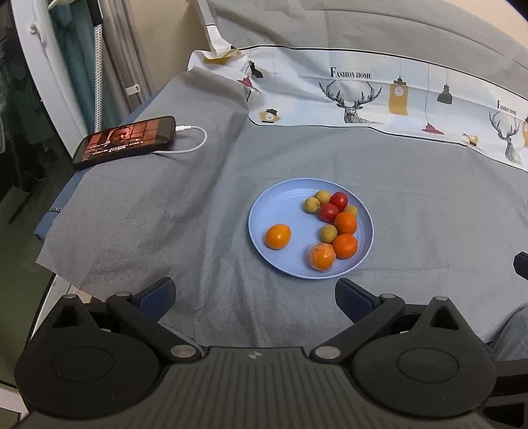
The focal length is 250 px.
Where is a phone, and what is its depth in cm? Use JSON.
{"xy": [142, 137], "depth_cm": 29.4}
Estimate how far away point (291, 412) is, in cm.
3.9
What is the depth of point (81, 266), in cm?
19.4
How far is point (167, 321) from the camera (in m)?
0.256
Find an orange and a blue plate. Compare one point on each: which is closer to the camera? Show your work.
Orange: at (279, 234), depth ≈ 34.4 cm
Blue plate: at (281, 204), depth ≈ 40.6 cm
Depths: 34.4 < 40.6
Closer: orange
